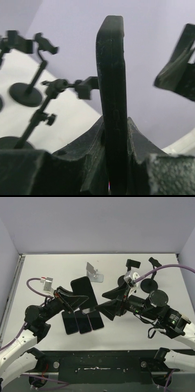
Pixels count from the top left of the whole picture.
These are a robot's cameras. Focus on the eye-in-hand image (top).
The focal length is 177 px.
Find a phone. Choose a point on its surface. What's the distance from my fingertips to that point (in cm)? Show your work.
Where the fingertips would meet: at (118, 119), depth ≈ 14.9 cm
Phone: at (111, 81), depth ≈ 7.7 cm
Ahead = object depth - fingertip depth = 7.7 - 14.9 = -7.2 cm
Right of the fingertips ≈ 0.0 cm
Down from the fingertips ≈ -2.4 cm
Total distance = √(ahead² + right² + down²) = √((-7.2)² + 0.0² + (-2.4)²) = 7.6 cm
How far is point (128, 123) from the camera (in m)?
0.127
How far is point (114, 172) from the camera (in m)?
0.094
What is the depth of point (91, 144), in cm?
8.7
